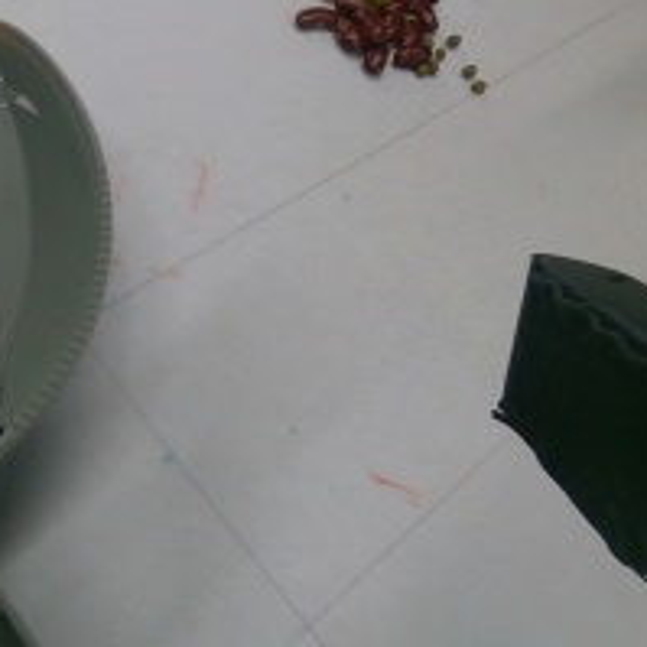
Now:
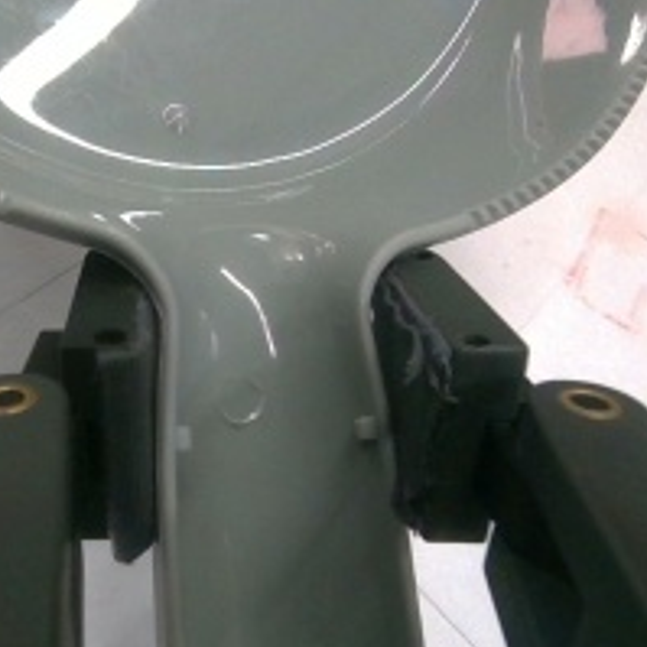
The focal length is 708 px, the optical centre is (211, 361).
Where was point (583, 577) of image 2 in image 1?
on the gripper
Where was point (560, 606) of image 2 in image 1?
on the gripper
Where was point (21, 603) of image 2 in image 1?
on the gripper
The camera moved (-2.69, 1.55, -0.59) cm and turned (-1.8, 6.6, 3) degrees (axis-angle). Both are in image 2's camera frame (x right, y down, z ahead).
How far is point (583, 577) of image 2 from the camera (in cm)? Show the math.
Same point in image 1: it moves with the camera, so can't triangulate
Depth by eye ≈ 6.3 cm
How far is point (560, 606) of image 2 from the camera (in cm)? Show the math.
Same point in image 1: it moves with the camera, so can't triangulate
Depth by eye ≈ 7.0 cm
